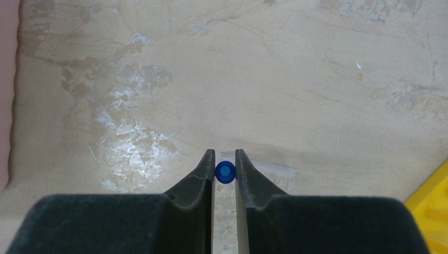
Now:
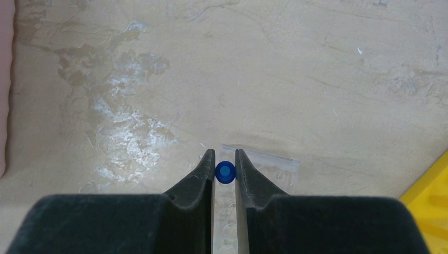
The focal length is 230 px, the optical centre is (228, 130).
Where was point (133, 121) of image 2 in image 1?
[136, 134]
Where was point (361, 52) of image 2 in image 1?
[360, 66]
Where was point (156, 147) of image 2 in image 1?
[159, 159]
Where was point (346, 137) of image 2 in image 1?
[345, 150]
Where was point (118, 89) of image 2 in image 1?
[121, 101]
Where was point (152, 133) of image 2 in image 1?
[155, 145]
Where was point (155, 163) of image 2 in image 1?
[157, 176]
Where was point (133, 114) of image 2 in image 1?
[136, 126]
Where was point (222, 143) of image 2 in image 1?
[224, 155]
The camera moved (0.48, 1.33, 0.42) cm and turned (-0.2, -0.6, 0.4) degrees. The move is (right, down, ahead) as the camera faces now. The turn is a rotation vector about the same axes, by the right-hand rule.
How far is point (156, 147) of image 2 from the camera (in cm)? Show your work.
Same point in image 1: (159, 159)
Lens distortion: small
Without the rotation = (159, 159) rotated by (0.2, 0.6, -0.4) degrees = (162, 159)
Disparity in y = 159 - 147 = 12 px
Pixels from centre = 159 - 130 = 29 px
Depth = (focal length * move down - pixels from centre * move ahead) / disparity = (230 * 1.33 - 29 * 0.42) / 12 = (305.9 - 12.18) / 12 = 293.72 / 12 = 24.5 cm
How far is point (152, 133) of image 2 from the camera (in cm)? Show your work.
Same point in image 1: (155, 145)
Lens distortion: small
Without the rotation = (155, 145) rotated by (0.2, 0.6, -0.4) degrees = (158, 145)
Disparity in y = 145 - 133 = 12 px
Pixels from centre = 145 - 130 = 15 px
Depth = (focal length * move down - pixels from centre * move ahead) / disparity = (230 * 1.33 - 15 * 0.42) / 12 = (305.9 - 6.3) / 12 = 299.6 / 12 = 25.0 cm
